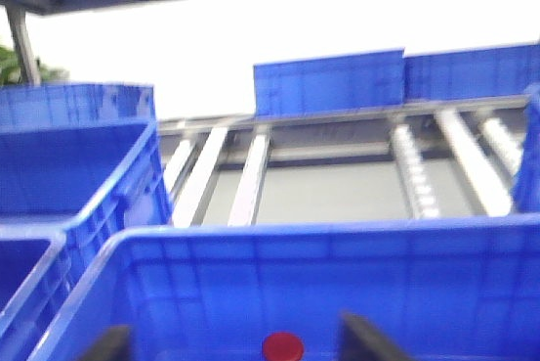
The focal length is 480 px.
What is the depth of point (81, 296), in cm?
39.7
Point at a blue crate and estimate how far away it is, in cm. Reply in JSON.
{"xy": [42, 107], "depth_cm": 151.3}
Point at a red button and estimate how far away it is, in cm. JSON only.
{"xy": [282, 347], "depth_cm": 43.0}
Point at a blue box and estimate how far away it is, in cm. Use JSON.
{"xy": [362, 80], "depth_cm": 131.1}
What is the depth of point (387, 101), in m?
1.325
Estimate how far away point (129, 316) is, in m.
0.478
